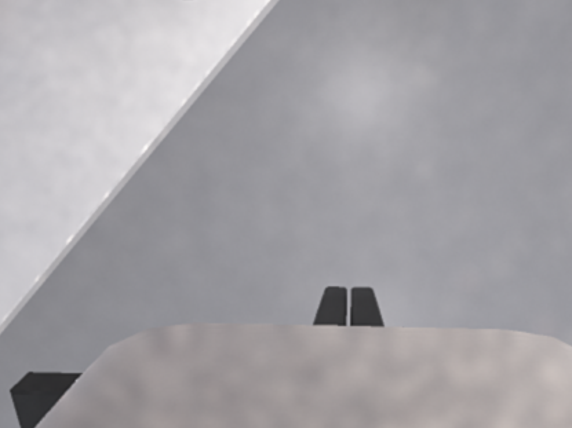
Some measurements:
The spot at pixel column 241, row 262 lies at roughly 119 centimeters from the camera.
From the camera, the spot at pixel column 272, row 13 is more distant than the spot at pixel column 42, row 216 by 59 centimeters.
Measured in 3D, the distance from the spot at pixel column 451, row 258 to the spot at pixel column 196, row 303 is 65 centimeters.
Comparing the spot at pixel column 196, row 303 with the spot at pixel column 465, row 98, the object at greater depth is the spot at pixel column 196, row 303.
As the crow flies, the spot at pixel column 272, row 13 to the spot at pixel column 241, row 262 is 56 centimeters.
